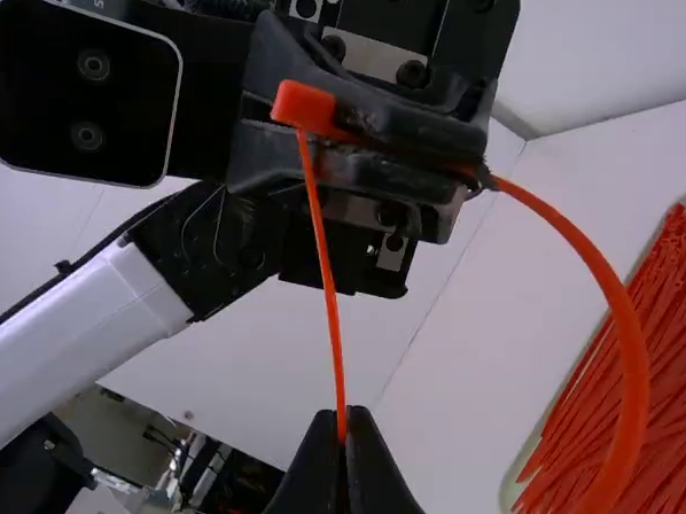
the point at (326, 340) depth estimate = 84.4cm
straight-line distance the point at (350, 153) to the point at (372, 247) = 9.5cm
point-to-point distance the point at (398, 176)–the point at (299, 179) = 3.9cm
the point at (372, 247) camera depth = 15.8cm
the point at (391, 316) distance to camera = 85.3cm
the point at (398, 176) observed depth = 6.1cm
